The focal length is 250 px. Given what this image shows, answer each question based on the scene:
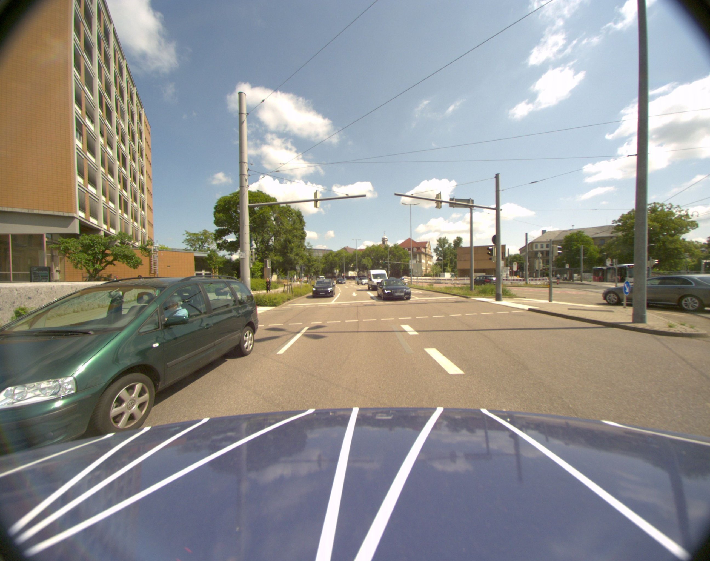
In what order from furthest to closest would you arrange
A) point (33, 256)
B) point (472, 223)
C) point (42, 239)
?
1. point (42, 239)
2. point (33, 256)
3. point (472, 223)

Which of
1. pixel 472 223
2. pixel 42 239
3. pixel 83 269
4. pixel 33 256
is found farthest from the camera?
pixel 42 239

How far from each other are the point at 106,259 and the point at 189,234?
55620 millimetres

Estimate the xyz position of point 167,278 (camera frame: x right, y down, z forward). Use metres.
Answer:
(-23.56, -0.56, 31.14)

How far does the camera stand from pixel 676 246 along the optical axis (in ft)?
205

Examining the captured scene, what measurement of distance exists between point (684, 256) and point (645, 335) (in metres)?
100

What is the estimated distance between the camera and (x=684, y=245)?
211ft

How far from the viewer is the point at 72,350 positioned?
255cm

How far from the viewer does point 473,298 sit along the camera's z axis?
17.0 m

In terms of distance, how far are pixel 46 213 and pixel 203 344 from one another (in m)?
32.9

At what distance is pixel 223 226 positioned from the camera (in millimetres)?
49483

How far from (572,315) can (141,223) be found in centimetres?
6644

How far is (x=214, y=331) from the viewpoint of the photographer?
13.9 ft

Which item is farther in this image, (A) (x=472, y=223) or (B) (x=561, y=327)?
(A) (x=472, y=223)

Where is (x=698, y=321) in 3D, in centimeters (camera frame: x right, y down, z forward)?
(1130, 127, 824)

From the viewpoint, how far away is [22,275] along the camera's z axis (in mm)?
24934

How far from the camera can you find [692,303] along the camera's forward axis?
9491mm

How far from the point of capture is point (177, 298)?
370cm

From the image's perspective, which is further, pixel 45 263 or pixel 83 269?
pixel 45 263

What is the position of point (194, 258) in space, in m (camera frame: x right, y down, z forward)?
(-21.36, -3.29, 32.93)

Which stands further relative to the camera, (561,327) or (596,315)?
(596,315)

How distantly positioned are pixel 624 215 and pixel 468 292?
277ft

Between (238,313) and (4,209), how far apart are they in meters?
33.1
